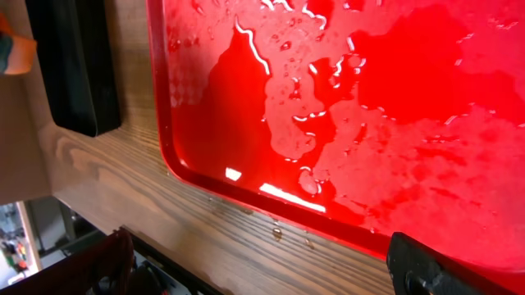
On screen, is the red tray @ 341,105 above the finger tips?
yes
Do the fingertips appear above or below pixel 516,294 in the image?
above
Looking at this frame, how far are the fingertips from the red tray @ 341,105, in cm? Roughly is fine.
17
